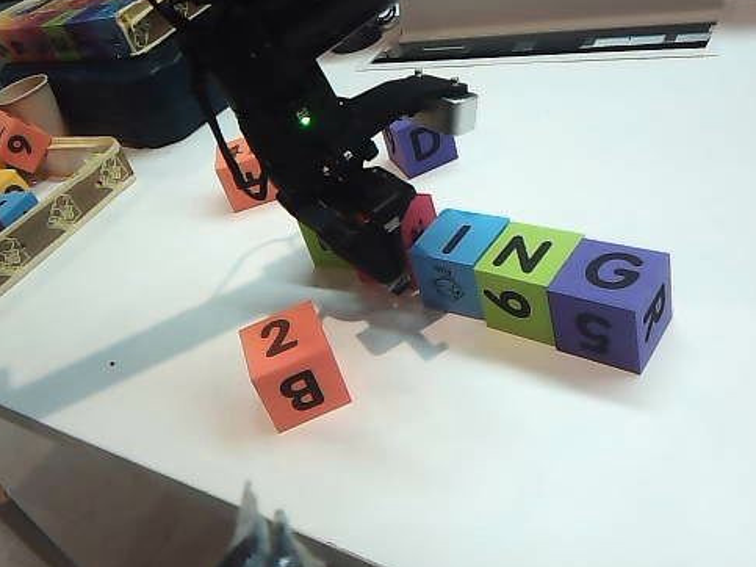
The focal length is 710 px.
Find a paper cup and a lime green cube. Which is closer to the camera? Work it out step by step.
Paper cup: pixel (27, 99), depth ≈ 86.9 cm
Lime green cube: pixel (517, 268), depth ≈ 42.4 cm
Depths: 42.4 < 86.9
Closer to the camera: lime green cube
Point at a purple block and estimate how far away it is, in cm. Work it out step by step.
Pixel: (611, 292)
Opposite edges: (548, 294), (670, 316)
Apparent span = √((670 − 548)² + (316 − 294)²) = 124 px
Real span ≈ 7.3 cm
Depth = focal length × real span / apparent span = 710 × 7.3 / 124 = 41.8 cm
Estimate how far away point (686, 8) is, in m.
0.729
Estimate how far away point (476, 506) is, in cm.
36.6
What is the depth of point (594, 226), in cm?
51.1
